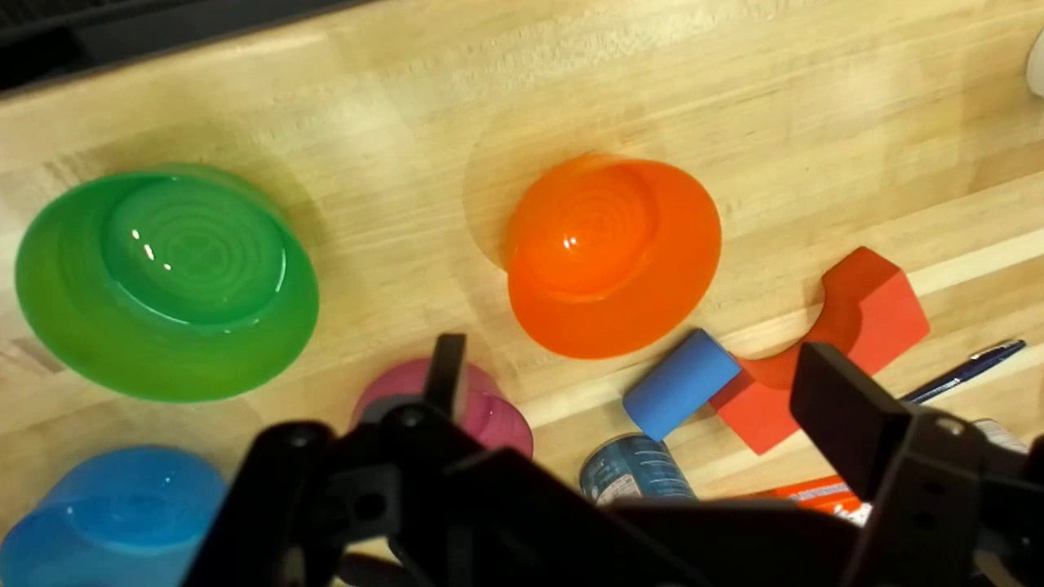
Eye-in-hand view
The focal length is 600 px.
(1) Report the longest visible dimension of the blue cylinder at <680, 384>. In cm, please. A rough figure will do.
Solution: 8 cm.
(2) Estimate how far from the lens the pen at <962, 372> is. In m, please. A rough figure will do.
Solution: Around 0.52 m.
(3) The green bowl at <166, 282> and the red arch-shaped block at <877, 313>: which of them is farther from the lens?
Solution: I think the red arch-shaped block.
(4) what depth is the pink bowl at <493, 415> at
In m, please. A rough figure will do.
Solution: 0.38 m or so.
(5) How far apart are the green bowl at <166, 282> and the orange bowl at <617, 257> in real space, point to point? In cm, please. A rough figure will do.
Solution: It comes to 25 cm.
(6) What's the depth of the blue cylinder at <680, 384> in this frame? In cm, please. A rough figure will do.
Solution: Roughly 39 cm from the viewpoint.
